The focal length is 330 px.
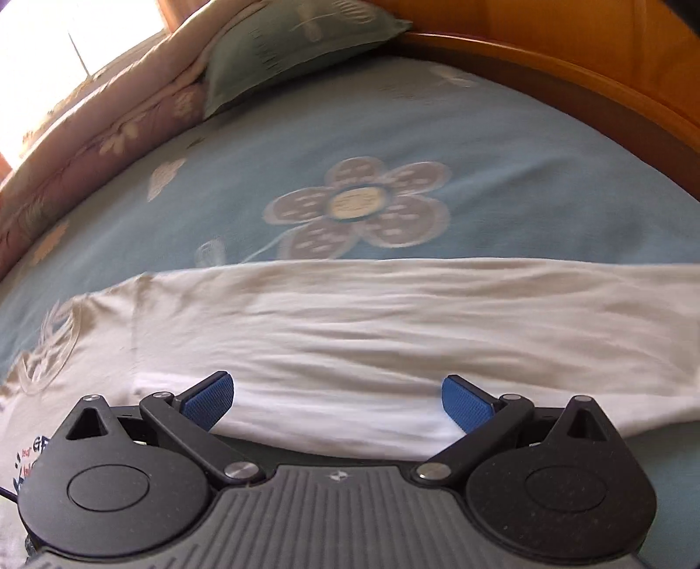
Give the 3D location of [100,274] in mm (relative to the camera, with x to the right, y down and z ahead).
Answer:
(-303, -32, 325)

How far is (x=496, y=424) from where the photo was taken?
73mm

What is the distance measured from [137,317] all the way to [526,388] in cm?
29.6

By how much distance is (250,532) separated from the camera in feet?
0.133

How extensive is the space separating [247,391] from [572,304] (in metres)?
0.193

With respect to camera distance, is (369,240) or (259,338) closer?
(259,338)

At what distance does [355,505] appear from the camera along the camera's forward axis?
0.048 m

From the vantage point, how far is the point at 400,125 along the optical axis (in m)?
0.337

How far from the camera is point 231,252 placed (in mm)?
270

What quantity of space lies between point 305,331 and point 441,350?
0.270 feet

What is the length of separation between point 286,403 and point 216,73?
647 mm

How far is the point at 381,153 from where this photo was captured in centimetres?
30.7

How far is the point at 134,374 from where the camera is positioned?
8.15 inches

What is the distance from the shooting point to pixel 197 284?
0.252 metres

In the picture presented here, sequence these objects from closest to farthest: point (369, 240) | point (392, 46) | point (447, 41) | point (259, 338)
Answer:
point (259, 338), point (369, 240), point (447, 41), point (392, 46)

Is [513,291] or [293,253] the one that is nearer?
[513,291]

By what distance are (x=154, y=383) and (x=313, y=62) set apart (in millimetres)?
624

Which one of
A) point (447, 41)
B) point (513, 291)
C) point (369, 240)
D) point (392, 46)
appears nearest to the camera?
point (513, 291)

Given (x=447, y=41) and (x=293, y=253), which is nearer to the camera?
(x=293, y=253)

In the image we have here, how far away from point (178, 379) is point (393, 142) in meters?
0.301

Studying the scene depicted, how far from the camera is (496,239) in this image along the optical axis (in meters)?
0.200

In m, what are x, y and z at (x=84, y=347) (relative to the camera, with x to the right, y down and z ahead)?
(-0.260, 0.049, 0.250)

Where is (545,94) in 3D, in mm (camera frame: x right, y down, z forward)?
(269, -272, 305)
